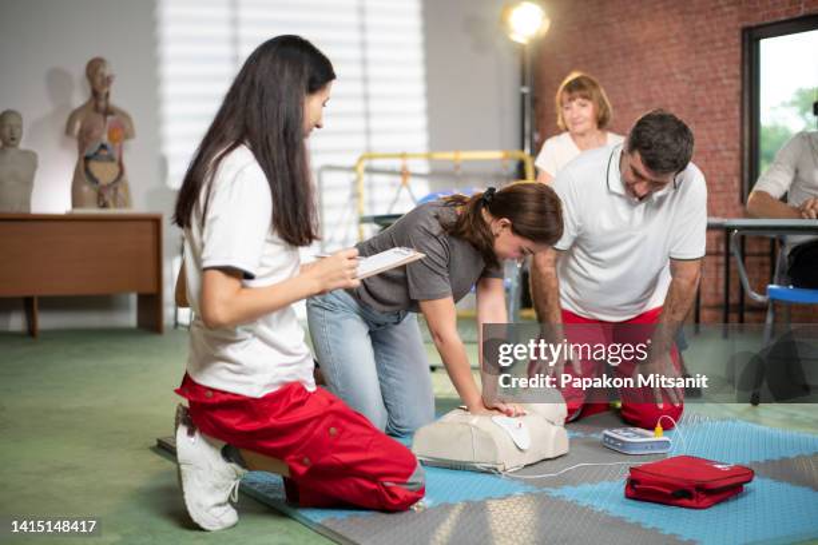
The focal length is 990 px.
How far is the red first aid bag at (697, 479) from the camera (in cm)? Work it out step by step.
Edges: (628, 472), (743, 491)
True size ≈ 27.5 cm
Apparent size = √((743 − 628)² + (491 − 472)²) = 117 px
Depth = focal length × true size / apparent size = 990 × 27.5 / 117 = 232.7 cm
